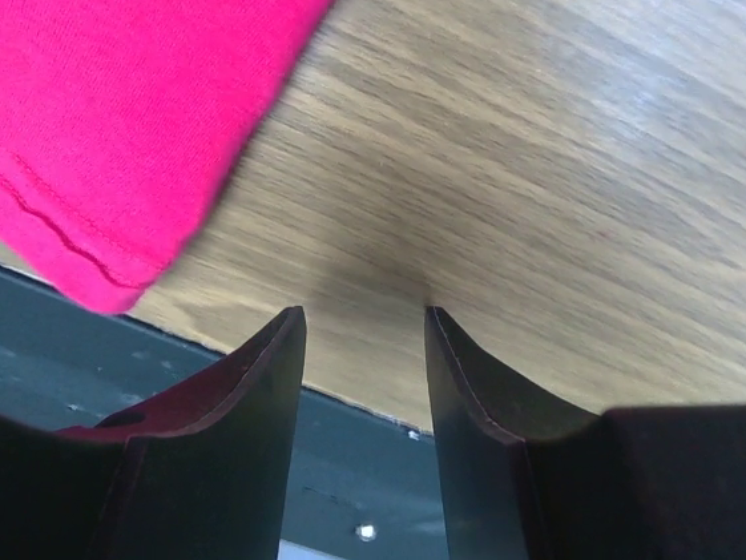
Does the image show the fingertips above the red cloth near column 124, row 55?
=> no
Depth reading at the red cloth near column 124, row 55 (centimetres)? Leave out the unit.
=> 11.3
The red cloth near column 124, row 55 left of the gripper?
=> yes
